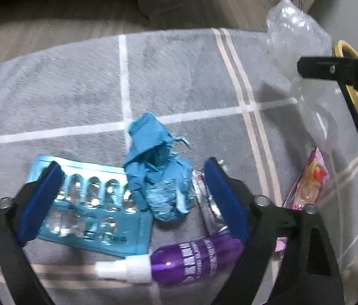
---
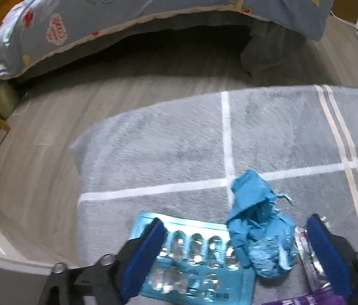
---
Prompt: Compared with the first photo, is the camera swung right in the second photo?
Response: No

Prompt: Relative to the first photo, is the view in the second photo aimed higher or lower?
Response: Higher

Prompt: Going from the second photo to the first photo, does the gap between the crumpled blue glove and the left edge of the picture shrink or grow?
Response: Shrink

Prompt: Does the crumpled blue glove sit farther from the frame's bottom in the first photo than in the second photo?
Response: Yes

